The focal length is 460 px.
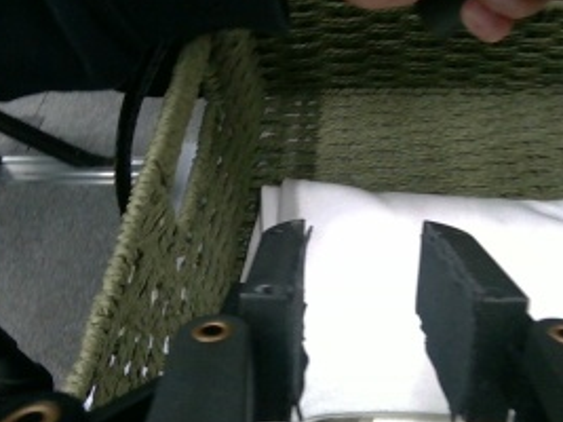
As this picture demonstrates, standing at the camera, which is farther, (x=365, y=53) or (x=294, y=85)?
(x=294, y=85)

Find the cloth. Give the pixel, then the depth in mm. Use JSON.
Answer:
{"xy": [547, 277], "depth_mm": 211}

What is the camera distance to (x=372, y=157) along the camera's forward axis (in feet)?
1.00

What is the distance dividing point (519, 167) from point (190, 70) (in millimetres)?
210

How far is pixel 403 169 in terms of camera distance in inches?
11.59

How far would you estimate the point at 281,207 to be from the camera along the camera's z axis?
26.4 cm

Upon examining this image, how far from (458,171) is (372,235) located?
0.298 ft

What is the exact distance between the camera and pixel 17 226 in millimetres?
1207

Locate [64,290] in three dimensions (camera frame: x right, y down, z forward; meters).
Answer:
(-0.493, 0.182, 1.082)

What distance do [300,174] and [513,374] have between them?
240 millimetres

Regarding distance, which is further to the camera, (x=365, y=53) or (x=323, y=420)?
(x=365, y=53)

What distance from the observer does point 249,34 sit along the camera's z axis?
300 mm

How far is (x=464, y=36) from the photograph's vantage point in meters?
0.29

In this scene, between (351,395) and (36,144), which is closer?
(351,395)

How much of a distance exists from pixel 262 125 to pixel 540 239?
19.5cm

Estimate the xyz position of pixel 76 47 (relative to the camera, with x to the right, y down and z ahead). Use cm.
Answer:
(-7.8, -6.3, 18.4)

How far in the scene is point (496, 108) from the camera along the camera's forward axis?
1.028ft

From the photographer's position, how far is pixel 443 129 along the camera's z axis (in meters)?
0.31
